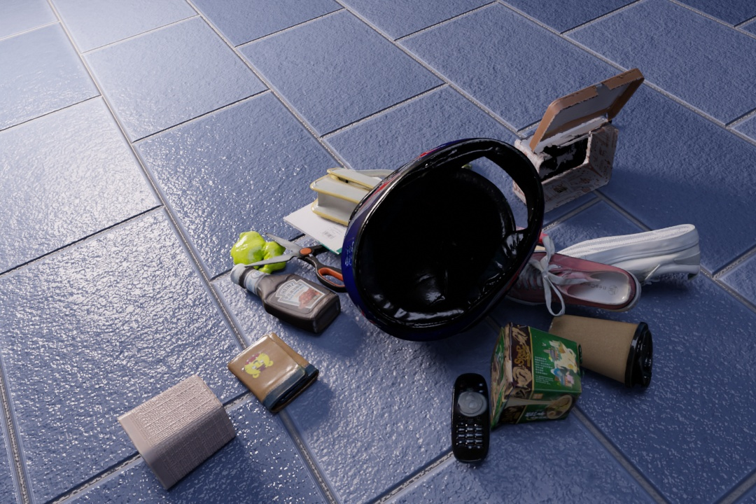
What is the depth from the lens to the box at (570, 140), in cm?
109.2
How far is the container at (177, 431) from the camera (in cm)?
85.8
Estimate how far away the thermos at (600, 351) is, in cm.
90.4
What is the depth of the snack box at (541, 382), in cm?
86.8
